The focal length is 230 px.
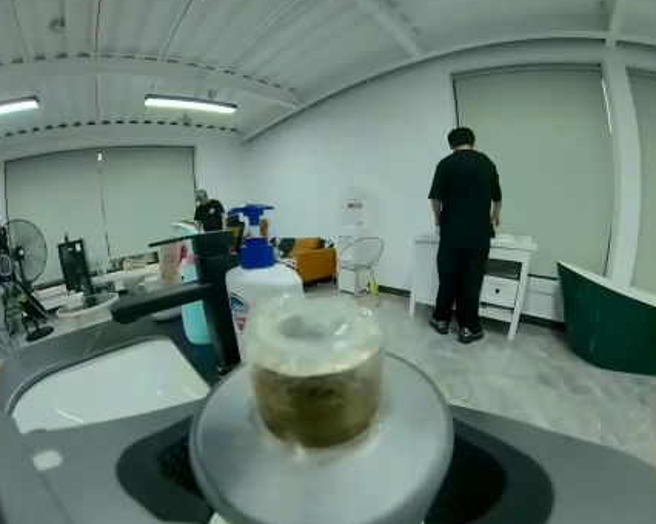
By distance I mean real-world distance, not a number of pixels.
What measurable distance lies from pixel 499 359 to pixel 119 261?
215.06 inches

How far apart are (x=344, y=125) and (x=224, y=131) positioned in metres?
2.85

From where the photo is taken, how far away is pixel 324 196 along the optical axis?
11.312ft

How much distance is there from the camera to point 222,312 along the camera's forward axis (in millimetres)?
271

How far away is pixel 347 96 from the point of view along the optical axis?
293.3cm

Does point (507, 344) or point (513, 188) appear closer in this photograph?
point (507, 344)

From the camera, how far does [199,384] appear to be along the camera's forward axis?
10.20 inches

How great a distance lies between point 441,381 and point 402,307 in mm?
1221

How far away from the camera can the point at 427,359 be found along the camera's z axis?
145.4cm

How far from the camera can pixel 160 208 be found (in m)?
3.87

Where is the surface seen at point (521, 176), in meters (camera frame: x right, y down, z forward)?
(1.886, -0.897, 1.867)

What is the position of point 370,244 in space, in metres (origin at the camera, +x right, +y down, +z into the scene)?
(0.543, -0.233, 2.971)

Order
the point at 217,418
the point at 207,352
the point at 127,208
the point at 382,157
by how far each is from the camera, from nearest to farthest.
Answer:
1. the point at 217,418
2. the point at 207,352
3. the point at 382,157
4. the point at 127,208

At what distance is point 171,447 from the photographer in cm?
5.4

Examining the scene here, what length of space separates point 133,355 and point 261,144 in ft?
15.77

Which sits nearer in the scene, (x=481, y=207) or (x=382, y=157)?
(x=481, y=207)

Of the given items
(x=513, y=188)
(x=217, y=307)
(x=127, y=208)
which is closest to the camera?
(x=217, y=307)

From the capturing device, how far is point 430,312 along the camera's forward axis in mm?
2250

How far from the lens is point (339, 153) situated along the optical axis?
3.16 meters

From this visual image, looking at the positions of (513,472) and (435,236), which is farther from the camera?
(435,236)

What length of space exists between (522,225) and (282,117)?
3812 mm

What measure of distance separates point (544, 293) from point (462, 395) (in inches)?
59.45

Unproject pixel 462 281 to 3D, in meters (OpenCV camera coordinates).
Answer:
(1.049, 0.131, 1.654)
